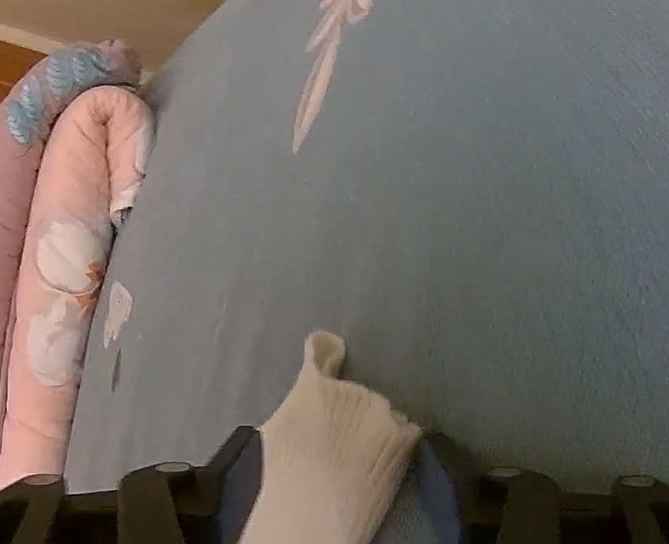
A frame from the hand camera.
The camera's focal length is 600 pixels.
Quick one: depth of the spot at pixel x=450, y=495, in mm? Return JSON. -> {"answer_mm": 96}
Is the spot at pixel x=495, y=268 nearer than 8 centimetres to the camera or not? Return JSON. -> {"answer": false}
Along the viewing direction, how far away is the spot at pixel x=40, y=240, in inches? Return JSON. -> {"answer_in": 26.0}
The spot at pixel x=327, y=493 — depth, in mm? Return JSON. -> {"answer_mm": 156}
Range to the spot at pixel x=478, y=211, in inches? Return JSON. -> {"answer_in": 5.9}
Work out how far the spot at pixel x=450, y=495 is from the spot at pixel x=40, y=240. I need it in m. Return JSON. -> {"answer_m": 0.678}
